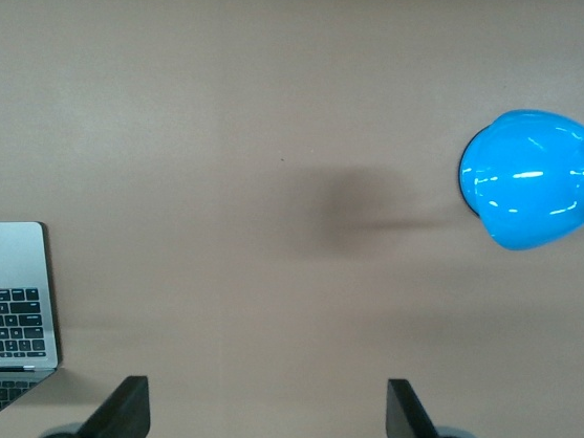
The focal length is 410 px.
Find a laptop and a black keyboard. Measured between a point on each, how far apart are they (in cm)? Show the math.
Laptop: pixel (9, 350), depth ≈ 56.8 cm
Black keyboard: pixel (0, 319), depth ≈ 56.0 cm
Difference across the image ≈ 4.7 cm
Depth difference = 56.8 - 56.0 = 0.8 cm
Total distance = √(difference across the image² + depth difference²) = √(4.7² + 0.8²) = 4.8 cm
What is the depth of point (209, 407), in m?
0.595
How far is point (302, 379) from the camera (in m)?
0.592
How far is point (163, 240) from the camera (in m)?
0.558
